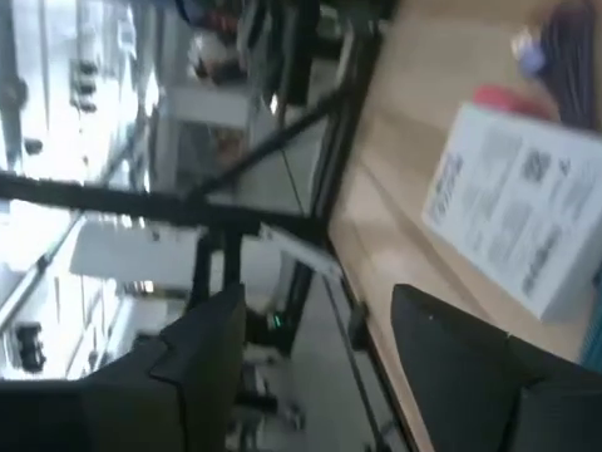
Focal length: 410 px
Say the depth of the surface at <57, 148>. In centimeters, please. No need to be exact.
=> It's roughly 306 cm from the lens.
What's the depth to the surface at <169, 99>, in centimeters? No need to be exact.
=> The depth is 314 cm.
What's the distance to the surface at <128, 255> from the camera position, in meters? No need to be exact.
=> 3.53 m from the camera.
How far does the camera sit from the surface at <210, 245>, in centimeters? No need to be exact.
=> That's 75 cm.
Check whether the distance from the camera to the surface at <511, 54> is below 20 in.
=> yep
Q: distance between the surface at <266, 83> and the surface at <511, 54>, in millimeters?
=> It comes to 729 mm.
